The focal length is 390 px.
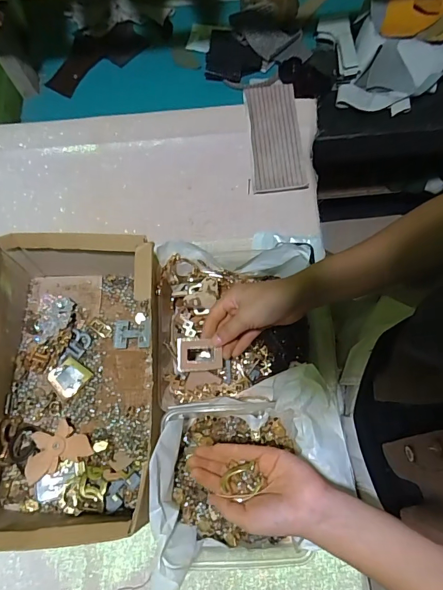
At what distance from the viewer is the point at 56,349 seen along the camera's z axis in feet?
1.74

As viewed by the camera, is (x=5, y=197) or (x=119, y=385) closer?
(x=119, y=385)

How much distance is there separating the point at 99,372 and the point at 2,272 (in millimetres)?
178

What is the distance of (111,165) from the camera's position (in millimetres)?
637

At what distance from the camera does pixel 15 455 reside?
480 millimetres

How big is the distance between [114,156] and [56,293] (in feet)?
0.78

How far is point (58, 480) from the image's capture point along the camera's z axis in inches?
18.58

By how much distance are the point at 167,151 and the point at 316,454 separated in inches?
19.48

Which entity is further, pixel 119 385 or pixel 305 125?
pixel 305 125

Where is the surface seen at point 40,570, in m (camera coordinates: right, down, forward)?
(-0.216, 0.329, 0.450)

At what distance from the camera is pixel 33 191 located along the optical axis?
2.039 feet

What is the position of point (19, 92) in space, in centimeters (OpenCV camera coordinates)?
(-42.5, -42.2, 86.8)

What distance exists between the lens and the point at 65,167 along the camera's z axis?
637 millimetres

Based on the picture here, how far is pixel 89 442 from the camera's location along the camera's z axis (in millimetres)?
479

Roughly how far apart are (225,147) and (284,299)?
33.8 centimetres

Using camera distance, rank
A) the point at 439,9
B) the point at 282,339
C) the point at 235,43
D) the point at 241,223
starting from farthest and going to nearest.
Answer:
1. the point at 235,43
2. the point at 439,9
3. the point at 241,223
4. the point at 282,339

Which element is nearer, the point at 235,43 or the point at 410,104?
the point at 410,104

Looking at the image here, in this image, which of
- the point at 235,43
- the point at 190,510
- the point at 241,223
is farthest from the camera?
the point at 235,43

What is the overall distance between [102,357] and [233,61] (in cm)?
65.5

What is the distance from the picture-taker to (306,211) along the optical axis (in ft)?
1.97

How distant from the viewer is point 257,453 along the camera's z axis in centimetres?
38.0

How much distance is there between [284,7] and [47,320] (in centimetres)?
79.9

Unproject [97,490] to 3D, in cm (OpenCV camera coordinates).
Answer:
(-15.0, 24.0, 46.6)
